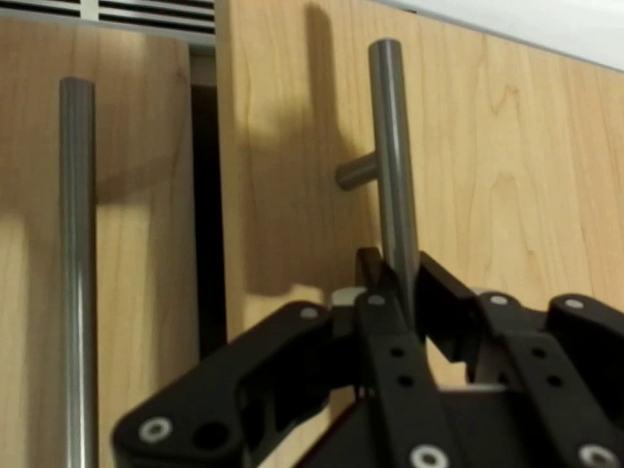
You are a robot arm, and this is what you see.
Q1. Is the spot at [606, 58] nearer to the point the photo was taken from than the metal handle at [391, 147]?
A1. no

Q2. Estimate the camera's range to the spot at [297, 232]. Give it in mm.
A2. 175 mm

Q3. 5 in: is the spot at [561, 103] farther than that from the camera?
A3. yes

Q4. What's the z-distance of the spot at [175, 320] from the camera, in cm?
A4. 20.6 cm

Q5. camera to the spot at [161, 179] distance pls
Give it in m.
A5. 0.212 m

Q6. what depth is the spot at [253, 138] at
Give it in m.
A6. 0.173 m

